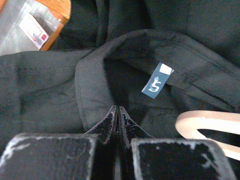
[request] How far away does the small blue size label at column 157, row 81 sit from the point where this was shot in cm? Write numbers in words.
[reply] fifteen centimetres
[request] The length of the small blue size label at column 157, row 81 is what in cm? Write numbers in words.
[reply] four centimetres
